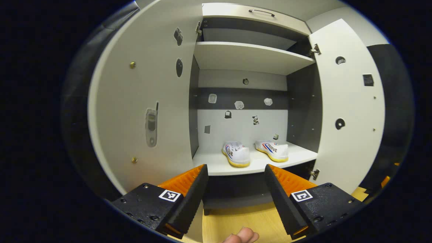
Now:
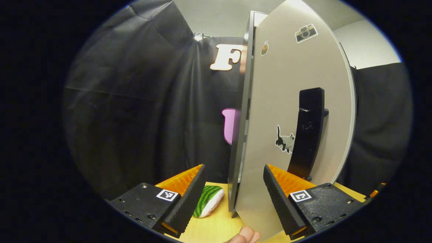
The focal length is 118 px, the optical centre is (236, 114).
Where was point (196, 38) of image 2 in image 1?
hidden
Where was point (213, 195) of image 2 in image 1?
hidden
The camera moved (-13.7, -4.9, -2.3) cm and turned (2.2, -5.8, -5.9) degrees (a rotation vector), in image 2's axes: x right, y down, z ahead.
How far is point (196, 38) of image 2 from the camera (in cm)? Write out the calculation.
Match in image 1: hidden, so can't triangulate
Estimated depth ≈ 77.5 cm
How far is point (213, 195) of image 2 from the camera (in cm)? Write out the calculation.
Match in image 1: hidden, so can't triangulate
Estimated depth ≈ 43.6 cm
